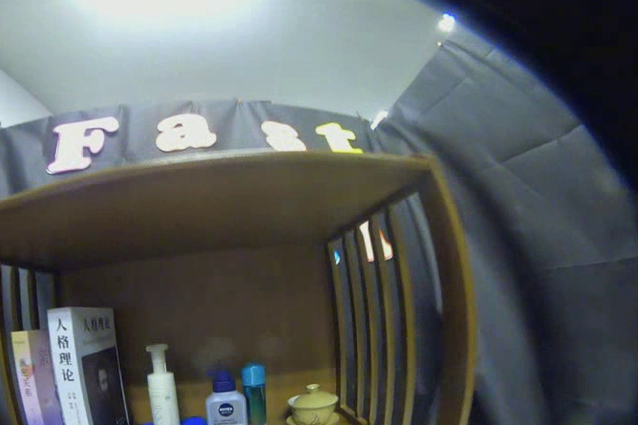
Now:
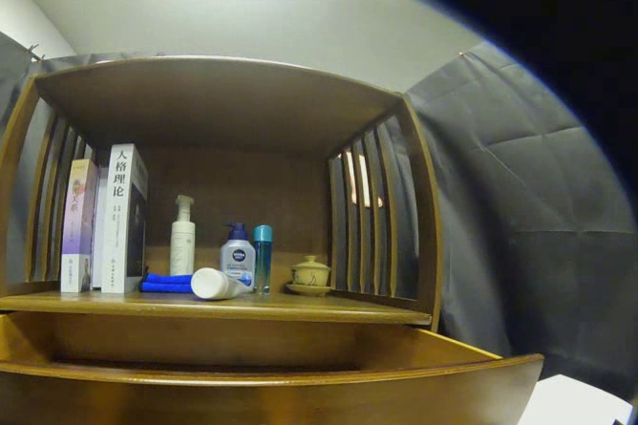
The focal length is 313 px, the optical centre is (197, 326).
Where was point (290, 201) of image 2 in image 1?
[286, 304]
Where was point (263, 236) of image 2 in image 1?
[253, 379]
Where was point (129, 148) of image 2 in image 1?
[66, 314]
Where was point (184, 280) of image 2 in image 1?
out of view
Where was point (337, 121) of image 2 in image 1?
[336, 208]
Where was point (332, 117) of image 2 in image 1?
[330, 205]
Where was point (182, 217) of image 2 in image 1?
[157, 369]
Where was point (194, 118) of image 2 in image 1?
[144, 235]
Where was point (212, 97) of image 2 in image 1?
[152, 215]
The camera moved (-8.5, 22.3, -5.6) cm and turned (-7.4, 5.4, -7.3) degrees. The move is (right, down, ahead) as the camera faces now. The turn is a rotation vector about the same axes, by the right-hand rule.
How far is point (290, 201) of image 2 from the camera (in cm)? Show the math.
Same point in image 1: (286, 304)
Lens distortion: too large to triangulate
Depth ≈ 61.5 cm
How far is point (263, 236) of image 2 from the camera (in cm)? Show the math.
Same point in image 1: (253, 379)
Lens distortion: too large to triangulate
Depth ≈ 53.2 cm
